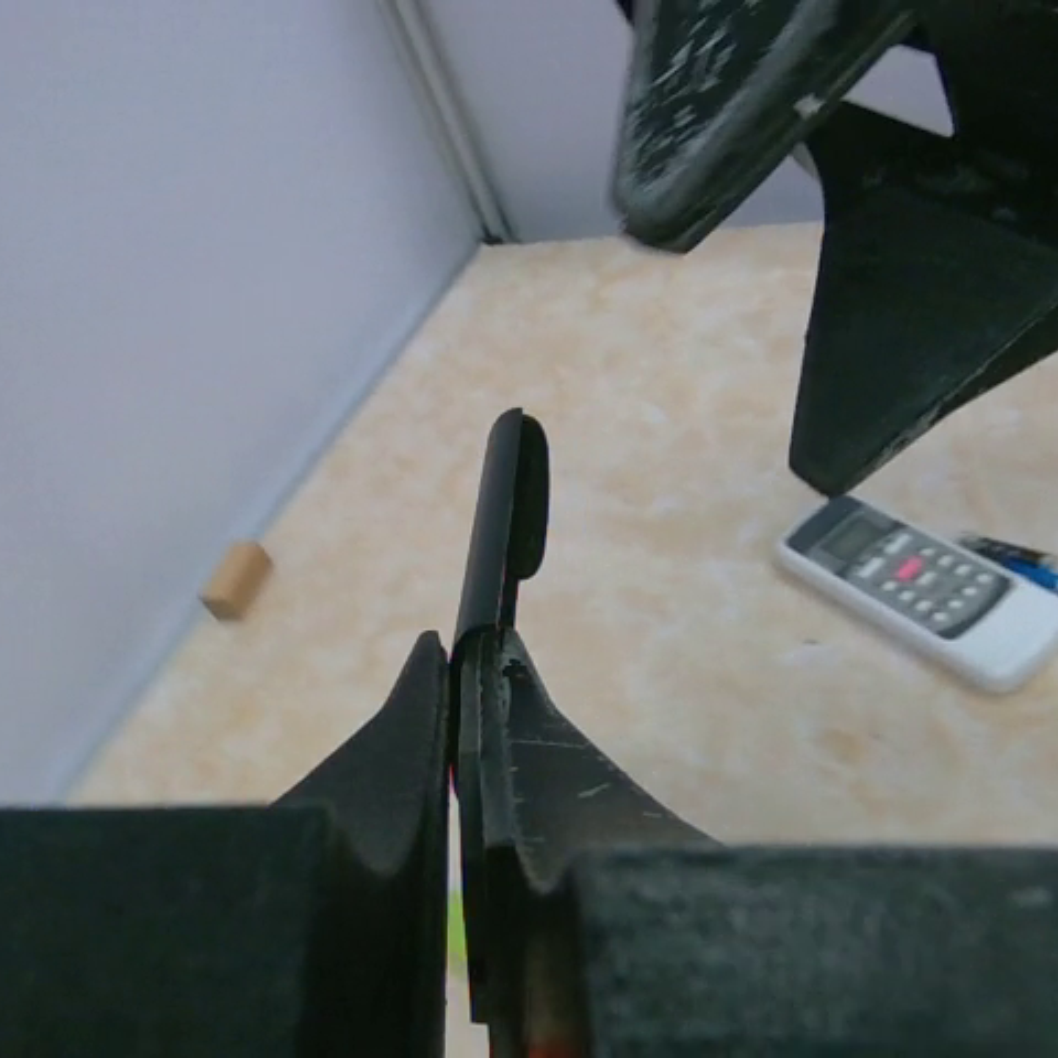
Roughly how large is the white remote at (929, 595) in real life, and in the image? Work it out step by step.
Actual size ≈ 12.9 cm
Opposite edges: (799, 527), (1047, 656)
Size in pixels = √((1047 − 799)² + (656 − 527)²) = 280 px
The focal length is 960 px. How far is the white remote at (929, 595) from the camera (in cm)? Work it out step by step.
Distance from the camera = focal length × actual size / size in pixels = 960 × 12.9 / 280 = 44.2 cm
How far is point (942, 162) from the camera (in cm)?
19.6
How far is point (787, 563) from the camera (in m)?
0.491
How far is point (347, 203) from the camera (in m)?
0.772
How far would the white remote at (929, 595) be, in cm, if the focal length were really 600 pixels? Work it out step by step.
Distance from the camera = focal length × actual size / size in pixels = 600 × 12.9 / 280 = 27.6 cm
